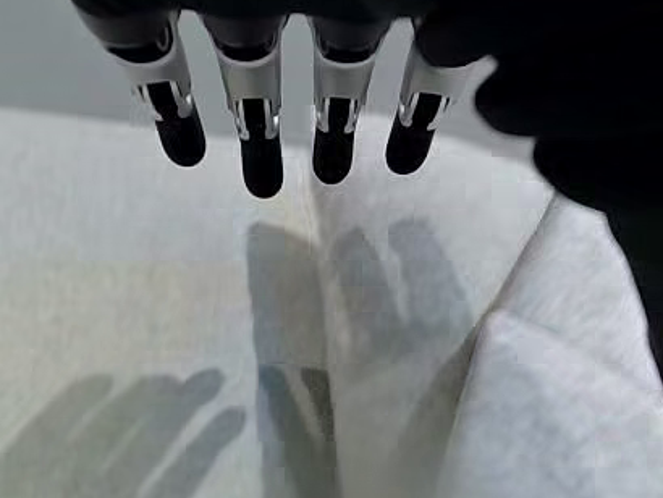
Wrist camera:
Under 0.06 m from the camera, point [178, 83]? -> Nope.
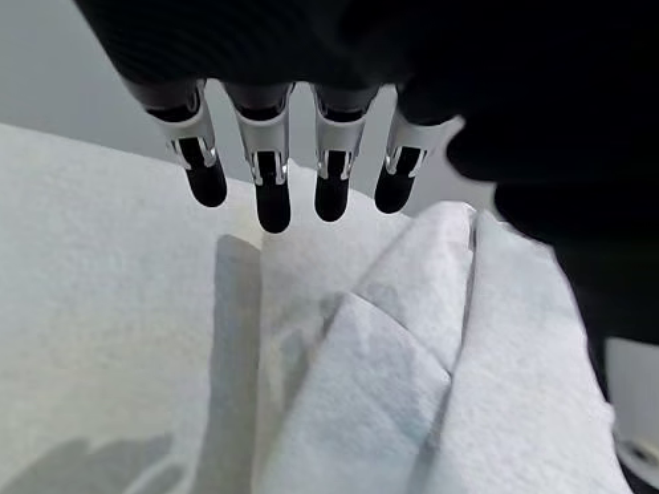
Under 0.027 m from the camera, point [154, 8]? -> Nope.
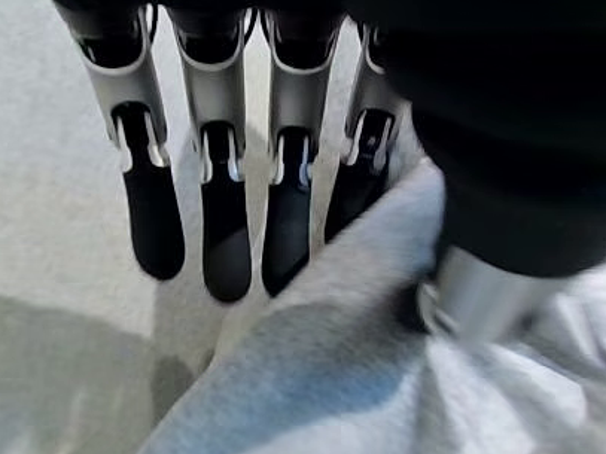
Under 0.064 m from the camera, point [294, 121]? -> Nope.
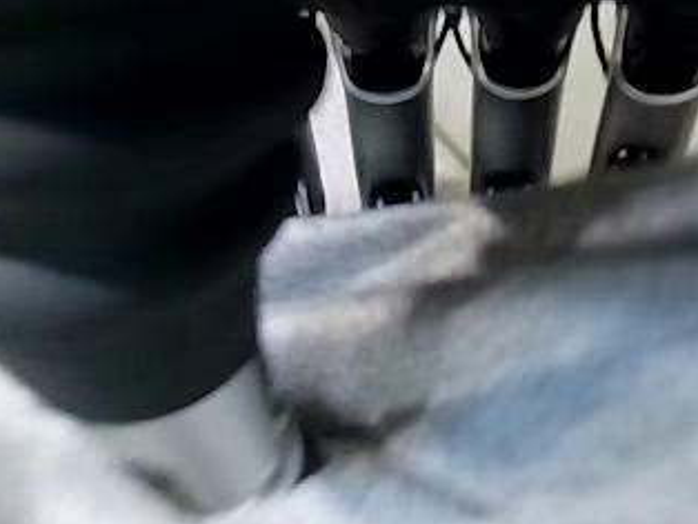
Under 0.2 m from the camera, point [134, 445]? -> Yep.
